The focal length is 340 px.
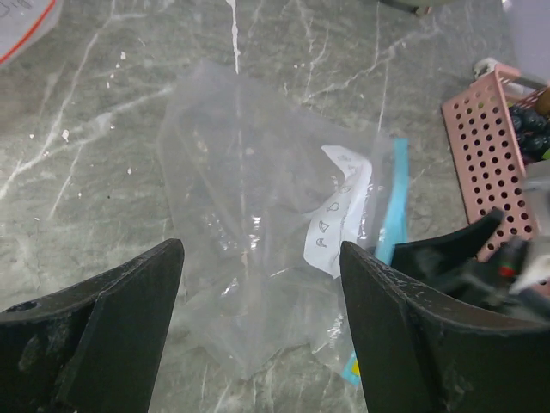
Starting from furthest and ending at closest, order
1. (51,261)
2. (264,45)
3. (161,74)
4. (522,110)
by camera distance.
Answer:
(522,110) > (264,45) > (161,74) > (51,261)

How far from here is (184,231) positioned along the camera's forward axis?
263mm

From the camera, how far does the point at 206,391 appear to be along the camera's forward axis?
0.24 m

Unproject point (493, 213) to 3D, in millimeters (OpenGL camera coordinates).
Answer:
(168, -4, -254)

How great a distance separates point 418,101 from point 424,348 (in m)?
0.45

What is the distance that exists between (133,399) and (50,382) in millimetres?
44

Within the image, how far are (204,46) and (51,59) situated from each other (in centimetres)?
12.6

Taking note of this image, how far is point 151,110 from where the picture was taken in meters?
0.27

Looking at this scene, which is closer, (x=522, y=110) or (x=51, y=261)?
(x=51, y=261)

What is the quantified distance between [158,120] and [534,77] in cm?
49.9

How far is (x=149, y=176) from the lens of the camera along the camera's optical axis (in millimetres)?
259

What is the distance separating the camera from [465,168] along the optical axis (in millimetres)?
447

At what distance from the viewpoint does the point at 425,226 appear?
404 mm

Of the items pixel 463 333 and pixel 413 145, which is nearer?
pixel 463 333

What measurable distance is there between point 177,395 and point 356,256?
183 millimetres

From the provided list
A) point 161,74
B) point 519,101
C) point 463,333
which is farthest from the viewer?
point 519,101

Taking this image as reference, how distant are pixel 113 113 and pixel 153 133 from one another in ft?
0.10

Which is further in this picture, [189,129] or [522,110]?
[522,110]

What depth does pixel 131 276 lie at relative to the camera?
10.2cm

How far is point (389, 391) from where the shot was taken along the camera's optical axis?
93 mm

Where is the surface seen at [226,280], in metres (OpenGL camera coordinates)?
(-0.038, -0.057, -0.271)

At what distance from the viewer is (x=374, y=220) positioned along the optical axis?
0.36 metres

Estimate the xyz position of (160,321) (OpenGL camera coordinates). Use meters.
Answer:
(-0.043, -0.042, -0.126)
